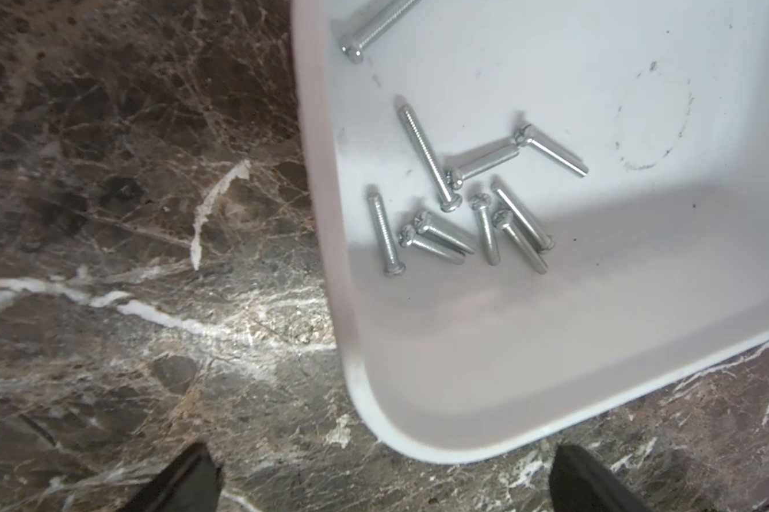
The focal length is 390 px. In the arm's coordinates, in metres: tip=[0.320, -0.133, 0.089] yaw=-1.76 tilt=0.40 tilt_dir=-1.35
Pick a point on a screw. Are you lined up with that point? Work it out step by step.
Screw: at (449, 199)
Where the gripper would land: (375, 442)
Offset right in the image ≈ 0.052 m
Offset up in the image ≈ 0.047 m
Image right, in the arm's axes = (cos(yaw), sin(yaw)) = (cos(-1.76), sin(-1.76)) = (-0.188, -0.982)
Image up, in the arm's axes = (-sin(yaw), cos(yaw)) = (0.982, -0.188)
Move = offset right × image right + offset up × image up = 0.052 × (-0.188, -0.982) + 0.047 × (0.982, -0.188) = (0.036, -0.060) m
New position = tip + move = (0.320, -0.133) + (0.036, -0.060) = (0.356, -0.193) m
Length of the move = √(0.036² + (-0.060)²) = 0.070 m
Lined up (within 0.02 m)? 0.070 ≥ 0.02, so no
